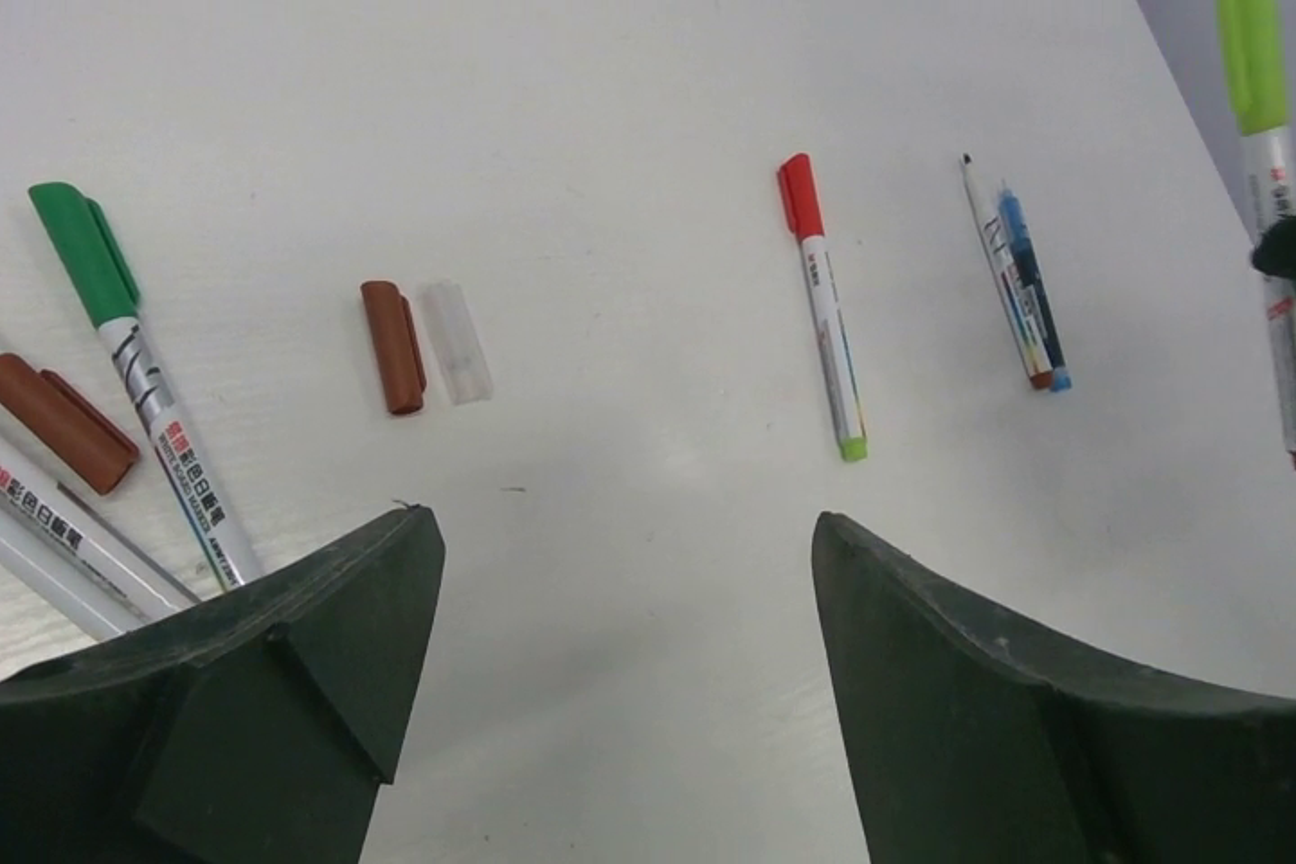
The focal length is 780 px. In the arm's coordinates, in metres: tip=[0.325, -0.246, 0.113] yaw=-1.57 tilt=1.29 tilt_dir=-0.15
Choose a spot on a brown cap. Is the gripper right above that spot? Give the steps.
Brown cap: pixel (89, 441)
Where the gripper would land: (481, 604)
Gap right in the picture ≈ -0.107 m
Gap up in the picture ≈ 0.030 m
Picture right, in the arm's axes = (cos(yaw), sin(yaw)) = (cos(-1.57), sin(-1.57)) = (0.001, -1.000)
Picture up, in the arm's axes = (-sin(yaw), cos(yaw)) = (1.000, 0.001)
Move = gap right × picture right + gap up × picture up = -0.107 × (0.001, -1.000) + 0.030 × (1.000, 0.001) = (0.030, 0.107) m
New position = tip + move = (0.325, -0.246) + (0.030, 0.107) = (0.355, -0.139) m
Distance to move = √(0.030² + 0.107²) = 0.111 m
Lined up (within 0.02 m)? 0.111 ≥ 0.02, so no
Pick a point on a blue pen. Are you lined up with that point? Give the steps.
Blue pen: pixel (1010, 211)
Where the gripper would land: (481, 604)
Gap right in the picture ≈ 0.270 m
Gap up in the picture ≈ 0.231 m
Picture right, in the arm's axes = (cos(yaw), sin(yaw)) = (cos(-1.57), sin(-1.57)) = (0.001, -1.000)
Picture up, in the arm's axes = (-sin(yaw), cos(yaw)) = (1.000, 0.001)
Move = gap right × picture right + gap up × picture up = 0.270 × (0.001, -1.000) + 0.231 × (1.000, 0.001) = (0.231, -0.270) m
New position = tip + move = (0.325, -0.246) + (0.231, -0.270) = (0.556, -0.516) m
Distance to move = √(0.231² + (-0.270)²) = 0.355 m
Lined up (within 0.02 m)? 0.355 ≥ 0.02, so no
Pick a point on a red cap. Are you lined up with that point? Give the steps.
Red cap: pixel (798, 189)
Where the gripper would land: (481, 604)
Gap right in the picture ≈ 0.122 m
Gap up in the picture ≈ 0.188 m
Picture right, in the arm's axes = (cos(yaw), sin(yaw)) = (cos(-1.57), sin(-1.57)) = (0.001, -1.000)
Picture up, in the arm's axes = (-sin(yaw), cos(yaw)) = (1.000, 0.001)
Move = gap right × picture right + gap up × picture up = 0.122 × (0.001, -1.000) + 0.188 × (1.000, 0.001) = (0.188, -0.122) m
New position = tip + move = (0.325, -0.246) + (0.188, -0.122) = (0.513, -0.368) m
Distance to move = √(0.188² + (-0.122)²) = 0.224 m
Lined up (within 0.02 m)? 0.224 ≥ 0.02, so no
